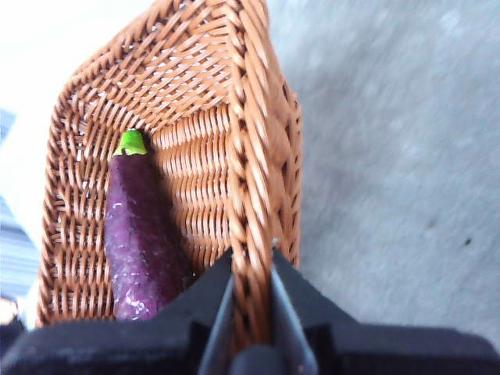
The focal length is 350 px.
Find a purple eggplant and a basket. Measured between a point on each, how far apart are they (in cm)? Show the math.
Purple eggplant: pixel (141, 235), depth: about 20.9 cm
Basket: pixel (195, 87), depth: about 23.0 cm
Offset across the image: about 9.8 cm
Depth offset = 23.0 - 20.9 = 2.1 cm
Total distance = sqrt(offset across the image^2 + depth offset^2) = sqrt(9.8^2 + 2.1^2) = 10.0 cm
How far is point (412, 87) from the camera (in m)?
0.276
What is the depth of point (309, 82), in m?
0.332
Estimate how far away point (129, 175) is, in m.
0.236
